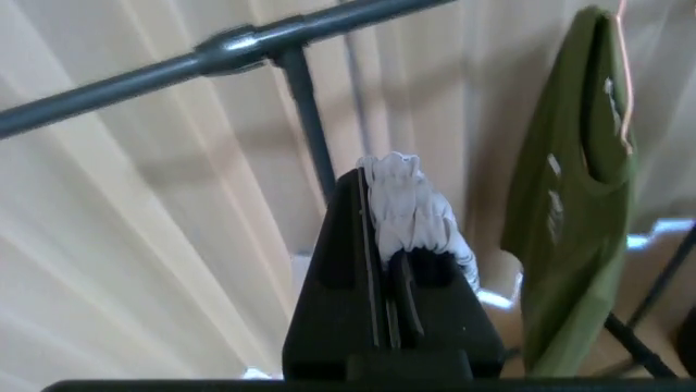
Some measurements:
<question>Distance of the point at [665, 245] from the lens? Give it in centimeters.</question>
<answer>110.3 cm</answer>
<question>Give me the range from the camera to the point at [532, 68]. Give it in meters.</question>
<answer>0.573 m</answer>
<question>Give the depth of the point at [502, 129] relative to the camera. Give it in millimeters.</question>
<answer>643 mm</answer>
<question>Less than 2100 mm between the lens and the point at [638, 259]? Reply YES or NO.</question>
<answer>YES</answer>
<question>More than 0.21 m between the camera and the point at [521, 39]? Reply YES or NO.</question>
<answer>YES</answer>
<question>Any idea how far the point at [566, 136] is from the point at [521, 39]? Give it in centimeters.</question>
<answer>20.6 cm</answer>
